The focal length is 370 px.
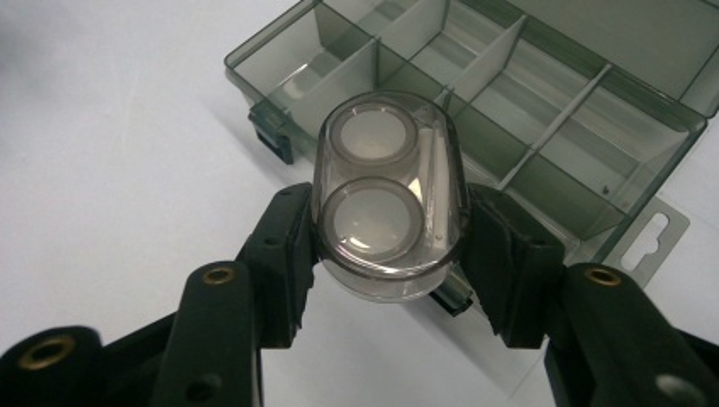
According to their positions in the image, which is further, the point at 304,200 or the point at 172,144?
the point at 172,144

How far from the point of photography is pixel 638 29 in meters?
0.23

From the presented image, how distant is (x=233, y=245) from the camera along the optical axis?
0.20 meters

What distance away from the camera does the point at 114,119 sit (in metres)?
0.23

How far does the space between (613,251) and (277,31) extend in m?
0.20

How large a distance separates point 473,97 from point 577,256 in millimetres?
104

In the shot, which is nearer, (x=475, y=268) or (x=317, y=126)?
(x=475, y=268)

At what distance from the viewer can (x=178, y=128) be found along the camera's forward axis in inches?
8.86

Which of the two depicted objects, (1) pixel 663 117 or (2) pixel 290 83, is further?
(2) pixel 290 83

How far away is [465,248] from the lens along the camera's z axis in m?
0.09

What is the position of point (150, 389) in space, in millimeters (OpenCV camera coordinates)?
(-34, 31, 60)

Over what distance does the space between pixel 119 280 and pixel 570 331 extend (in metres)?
0.21

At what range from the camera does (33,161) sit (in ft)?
0.73

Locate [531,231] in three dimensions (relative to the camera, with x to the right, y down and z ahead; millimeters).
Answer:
(35, 6, 74)

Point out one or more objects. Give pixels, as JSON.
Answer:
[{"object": "clear capsule", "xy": [390, 194]}]

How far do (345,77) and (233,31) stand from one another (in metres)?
0.11

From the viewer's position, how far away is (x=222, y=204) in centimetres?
20.6

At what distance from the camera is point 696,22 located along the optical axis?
23.5 cm
